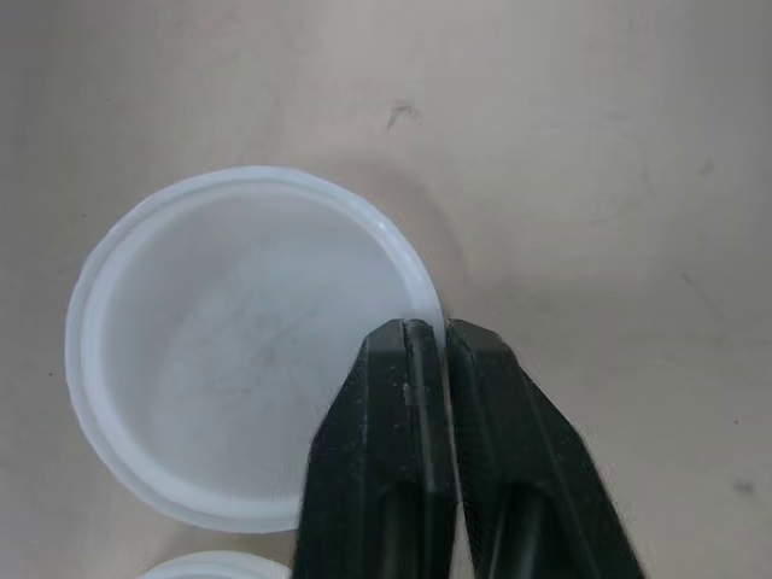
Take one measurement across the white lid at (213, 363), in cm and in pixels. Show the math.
Real span ≈ 7.4 cm
Endpoints: (121, 479), (350, 193)
Apparent span = √((350 - 121)² + (479 - 193)²) = 366 px
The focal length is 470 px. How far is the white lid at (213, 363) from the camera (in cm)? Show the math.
Distance from the camera = focal length × real span / apparent span = 470 × 7.4 / 366 = 9.5 cm
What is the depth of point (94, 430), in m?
0.094
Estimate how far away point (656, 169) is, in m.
0.097
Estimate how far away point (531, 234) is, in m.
0.098
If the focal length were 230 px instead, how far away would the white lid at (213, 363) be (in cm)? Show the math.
Distance from the camera = focal length × real span / apparent span = 230 × 7.4 / 366 = 4.7 cm
